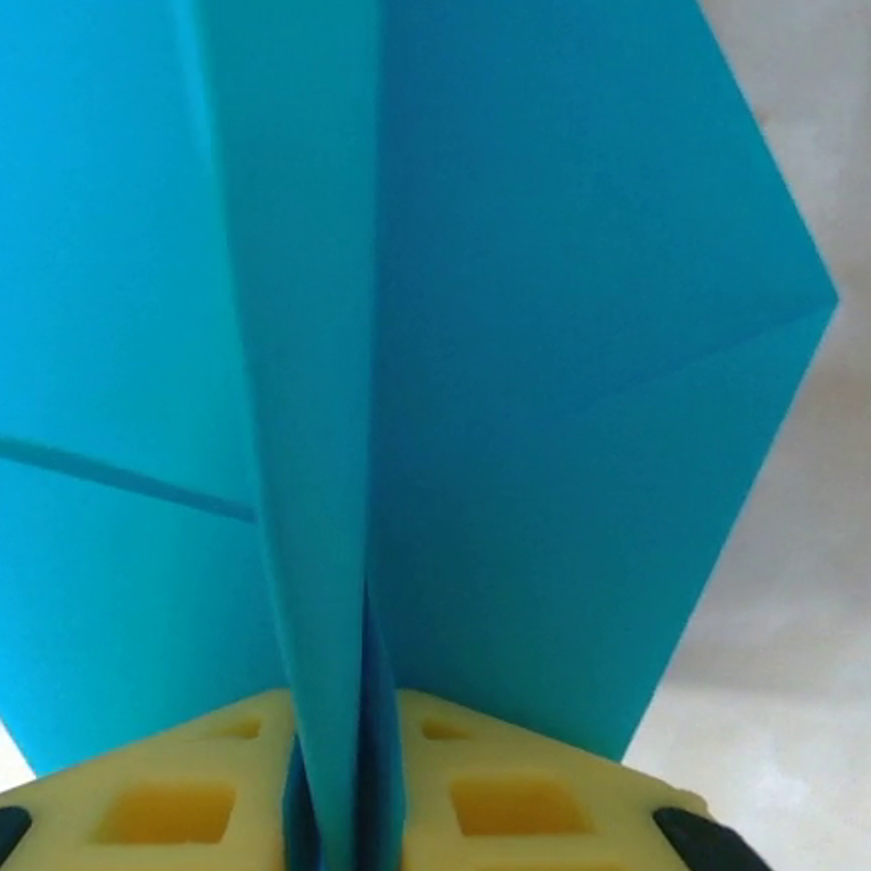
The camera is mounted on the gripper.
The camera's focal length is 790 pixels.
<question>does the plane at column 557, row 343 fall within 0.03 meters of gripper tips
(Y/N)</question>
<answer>N</answer>
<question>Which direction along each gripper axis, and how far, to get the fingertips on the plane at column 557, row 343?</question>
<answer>right 0.024 meters; up 0.043 meters; forward 0.014 meters</answer>
